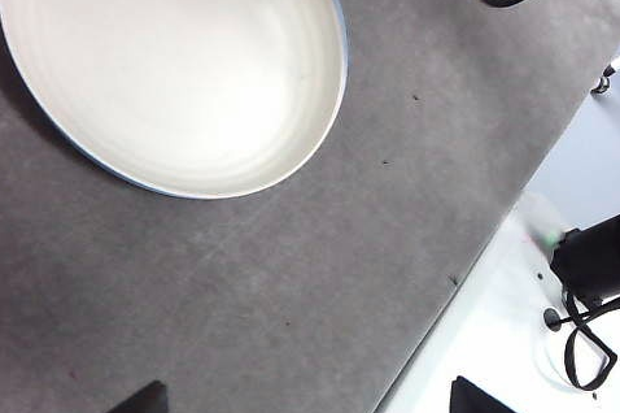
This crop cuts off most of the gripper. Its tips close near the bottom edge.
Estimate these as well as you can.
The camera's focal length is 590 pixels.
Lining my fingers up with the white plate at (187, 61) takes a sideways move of 8.2 centimetres to the left.
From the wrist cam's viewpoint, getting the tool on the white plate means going up.
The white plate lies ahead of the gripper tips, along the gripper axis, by 30.3 centimetres.
